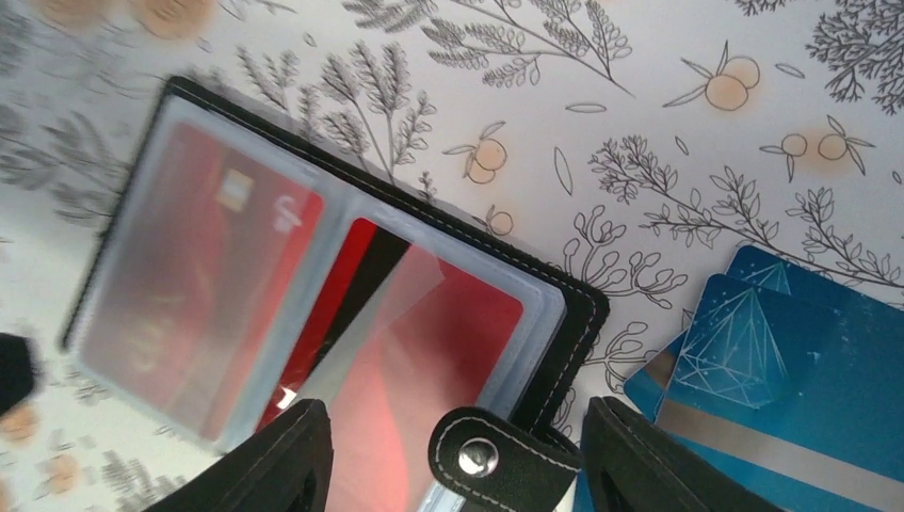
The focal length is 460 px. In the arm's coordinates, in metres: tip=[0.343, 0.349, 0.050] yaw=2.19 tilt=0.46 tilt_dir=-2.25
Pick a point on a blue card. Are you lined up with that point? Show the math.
Blue card: pixel (786, 389)
Where the gripper would land: (473, 397)
Gap right in the picture ≈ 0.080 m
Gap up in the picture ≈ -0.001 m
Picture right, in the arm's axes = (cos(yaw), sin(yaw)) = (cos(2.19), sin(2.19)) = (-0.580, 0.814)
Picture up, in the arm's axes = (-sin(yaw), cos(yaw)) = (-0.814, -0.580)
Move = gap right × picture right + gap up × picture up = 0.080 × (-0.580, 0.814) + (-0.001) × (-0.814, -0.580) = (-0.046, 0.066) m
Goal = tip + move = (0.343, 0.349) + (-0.046, 0.066) = (0.297, 0.415) m
Distance to move = √((-0.046)² + 0.066²) = 0.080 m
Lined up (within 0.02 m)? 0.080 ≥ 0.02, so no
